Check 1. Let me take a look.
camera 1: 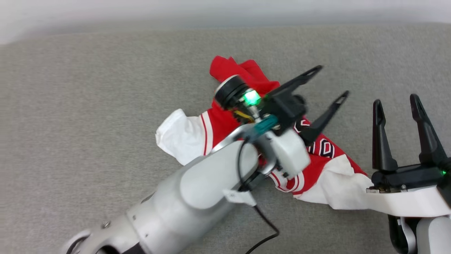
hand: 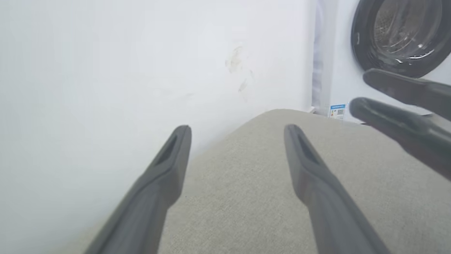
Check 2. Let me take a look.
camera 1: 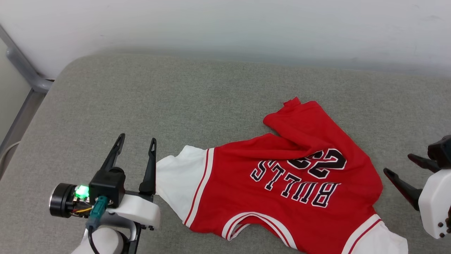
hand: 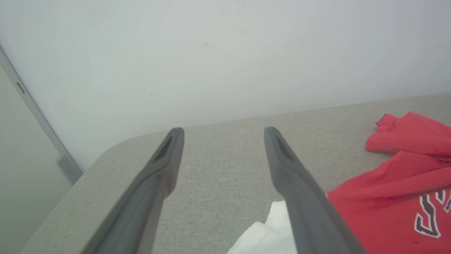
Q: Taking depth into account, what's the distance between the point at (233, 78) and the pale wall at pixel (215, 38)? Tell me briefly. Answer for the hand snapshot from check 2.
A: approx 12.3 centimeters
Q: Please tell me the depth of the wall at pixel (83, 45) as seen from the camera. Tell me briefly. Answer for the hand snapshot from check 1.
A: About 42.1 centimeters from the camera.
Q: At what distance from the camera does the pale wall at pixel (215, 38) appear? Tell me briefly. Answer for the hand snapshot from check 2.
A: I'd say 54.6 centimeters.
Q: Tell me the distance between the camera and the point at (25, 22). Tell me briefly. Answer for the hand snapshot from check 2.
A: It's roughly 54.0 centimeters from the lens.
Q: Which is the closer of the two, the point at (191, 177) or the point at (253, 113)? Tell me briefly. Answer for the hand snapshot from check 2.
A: It looks like the point at (191, 177) is nearer.
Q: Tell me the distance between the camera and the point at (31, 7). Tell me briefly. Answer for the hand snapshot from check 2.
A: Estimated at 51.9 centimeters.
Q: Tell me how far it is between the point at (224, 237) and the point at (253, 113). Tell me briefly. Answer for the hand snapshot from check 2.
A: About 46.0 centimeters.
